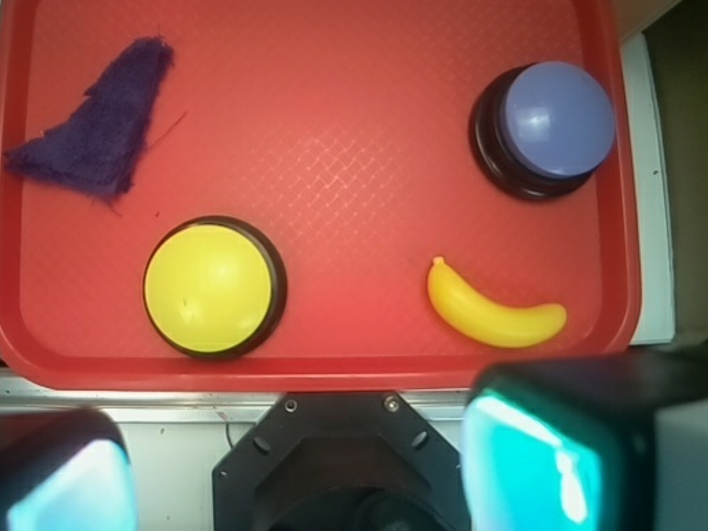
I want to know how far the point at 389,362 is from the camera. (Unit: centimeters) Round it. The depth is 28 centimeters.
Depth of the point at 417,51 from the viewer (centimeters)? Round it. Estimated at 30 centimeters.
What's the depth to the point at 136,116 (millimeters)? Approximately 269 millimeters.
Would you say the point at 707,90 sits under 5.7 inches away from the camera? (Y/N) N
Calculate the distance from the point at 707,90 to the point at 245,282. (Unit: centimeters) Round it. Just about 31 centimeters.
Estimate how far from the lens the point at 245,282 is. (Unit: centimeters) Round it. Maybe 23 centimeters.
